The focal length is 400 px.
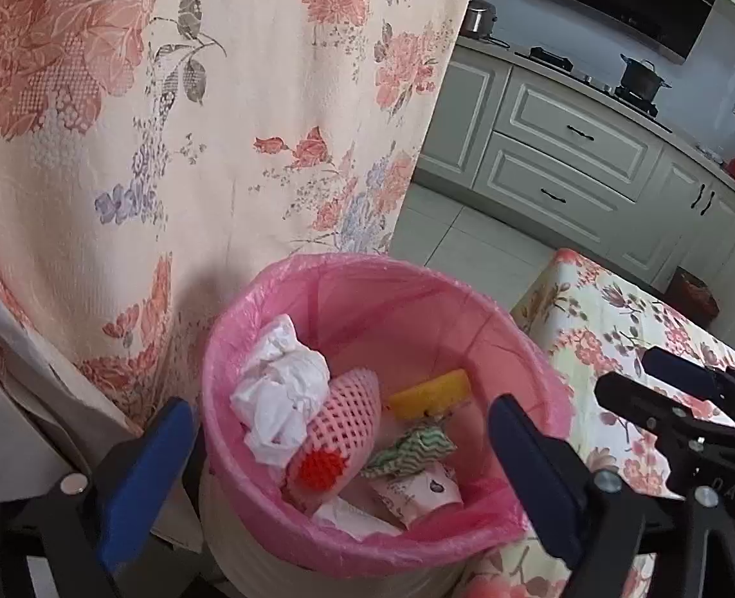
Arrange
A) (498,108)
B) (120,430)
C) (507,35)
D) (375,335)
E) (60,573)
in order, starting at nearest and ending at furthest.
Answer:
(60,573), (120,430), (375,335), (498,108), (507,35)

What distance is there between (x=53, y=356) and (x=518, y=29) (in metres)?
2.315

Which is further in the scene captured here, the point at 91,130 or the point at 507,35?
the point at 507,35

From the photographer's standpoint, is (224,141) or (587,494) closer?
(587,494)

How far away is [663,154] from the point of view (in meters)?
1.269

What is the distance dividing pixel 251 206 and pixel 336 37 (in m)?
0.169

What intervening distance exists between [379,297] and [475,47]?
5.183 feet

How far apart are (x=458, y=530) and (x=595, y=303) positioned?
0.417 metres

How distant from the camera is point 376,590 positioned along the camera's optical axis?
31.4 cm

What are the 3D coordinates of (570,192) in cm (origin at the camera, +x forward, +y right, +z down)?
(159.1, 92.7, -47.5)

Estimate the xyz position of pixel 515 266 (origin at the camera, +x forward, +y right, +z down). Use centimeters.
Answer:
(162.8, 64.0, -14.0)

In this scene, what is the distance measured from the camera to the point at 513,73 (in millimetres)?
1408

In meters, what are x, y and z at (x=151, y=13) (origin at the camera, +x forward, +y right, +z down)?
(0.136, -0.104, -0.141)

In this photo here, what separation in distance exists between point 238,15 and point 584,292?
20.35 inches

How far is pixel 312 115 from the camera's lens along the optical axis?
33.0cm

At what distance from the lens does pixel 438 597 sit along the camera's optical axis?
322 millimetres

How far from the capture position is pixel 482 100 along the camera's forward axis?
1.544m

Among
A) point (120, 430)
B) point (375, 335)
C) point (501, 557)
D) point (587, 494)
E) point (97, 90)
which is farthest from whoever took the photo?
point (375, 335)

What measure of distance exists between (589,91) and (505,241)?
797 millimetres

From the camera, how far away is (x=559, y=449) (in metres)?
0.087

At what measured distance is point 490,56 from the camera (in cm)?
141.0

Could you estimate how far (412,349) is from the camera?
1.224ft

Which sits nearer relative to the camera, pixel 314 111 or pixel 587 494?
pixel 587 494
